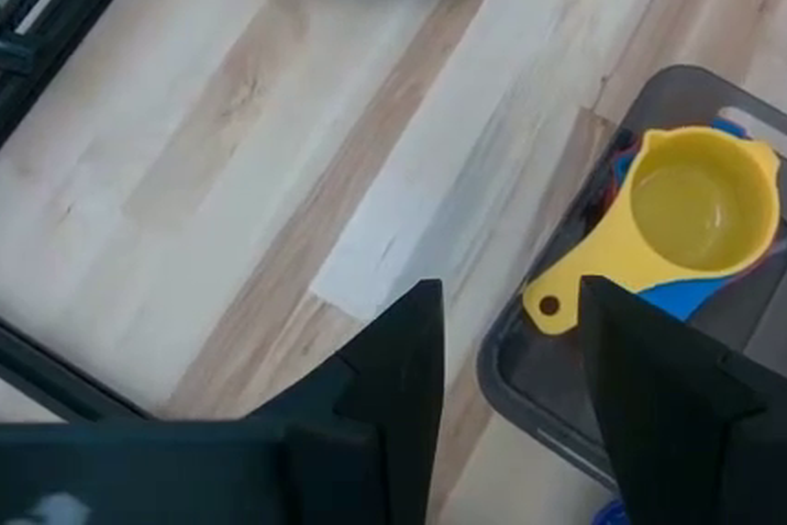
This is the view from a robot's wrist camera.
1. how far ahead of the gripper tips is the yellow plastic cup at (701, 210) along its axis
approx. 22.7 cm
2. Should the hand be moved left or right to match up with the yellow plastic cup at (701, 210)?
right
